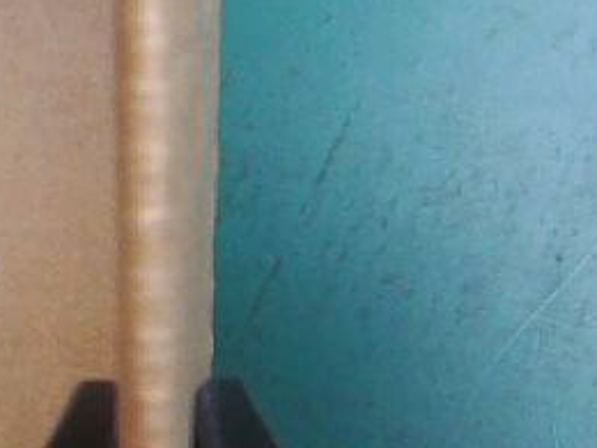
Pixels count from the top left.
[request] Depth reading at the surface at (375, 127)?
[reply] 38.7 centimeters.
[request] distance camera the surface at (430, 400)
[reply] 36.5 centimeters.
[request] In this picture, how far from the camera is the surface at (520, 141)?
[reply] 37.7 centimeters.
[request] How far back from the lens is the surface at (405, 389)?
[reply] 36.7 centimeters.
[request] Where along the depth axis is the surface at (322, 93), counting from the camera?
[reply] 39.3 centimeters.
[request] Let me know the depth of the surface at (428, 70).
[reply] 38.8 centimeters.
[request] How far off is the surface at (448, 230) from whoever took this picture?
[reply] 37.5 centimeters.
